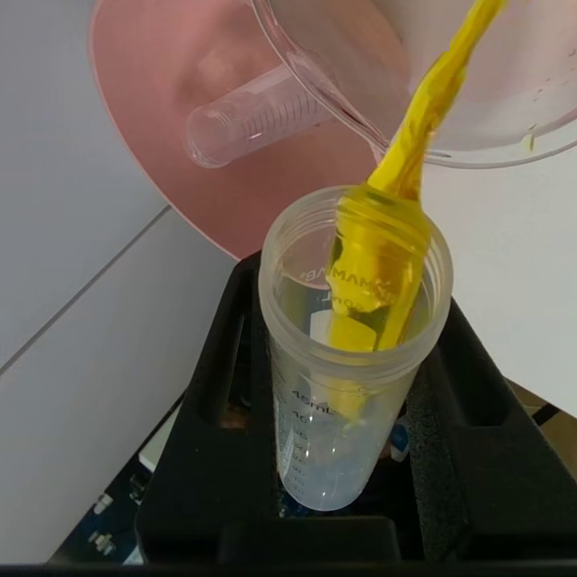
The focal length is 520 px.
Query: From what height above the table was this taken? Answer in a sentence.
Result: It's 19.1 centimeters up.
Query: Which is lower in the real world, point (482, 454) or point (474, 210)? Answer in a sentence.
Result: Point (474, 210) is lower.
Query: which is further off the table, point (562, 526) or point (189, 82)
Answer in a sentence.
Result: It's point (562, 526).
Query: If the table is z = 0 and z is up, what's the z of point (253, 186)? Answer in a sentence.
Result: Its height is 4.7 centimeters.
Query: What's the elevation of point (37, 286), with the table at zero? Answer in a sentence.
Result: Its height is 14.3 centimeters.
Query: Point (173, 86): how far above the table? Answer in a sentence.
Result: It's 4.8 centimeters up.
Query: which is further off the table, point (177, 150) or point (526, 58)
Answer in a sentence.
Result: It's point (177, 150).
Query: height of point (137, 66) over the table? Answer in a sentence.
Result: It's 6.2 centimeters up.
